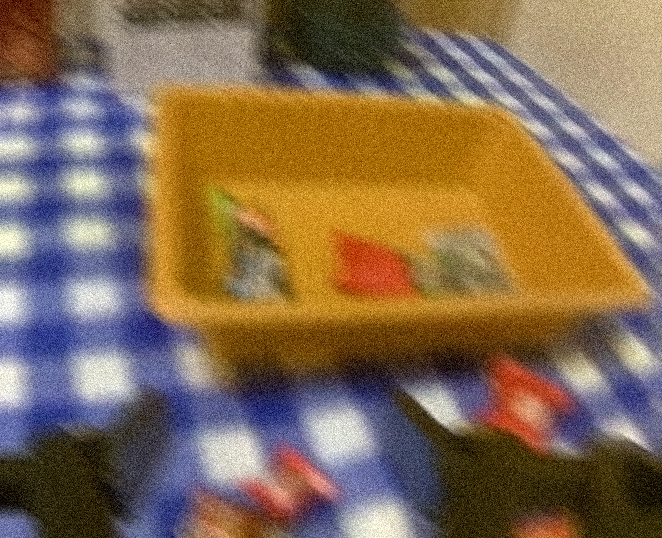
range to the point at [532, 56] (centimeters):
75
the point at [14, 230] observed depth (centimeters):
35
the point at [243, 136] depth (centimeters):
42
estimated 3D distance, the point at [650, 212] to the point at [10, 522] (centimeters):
57
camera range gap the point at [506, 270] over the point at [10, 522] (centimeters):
20
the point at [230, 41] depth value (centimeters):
50
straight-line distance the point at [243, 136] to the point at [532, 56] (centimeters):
51
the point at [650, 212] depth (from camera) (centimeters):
53
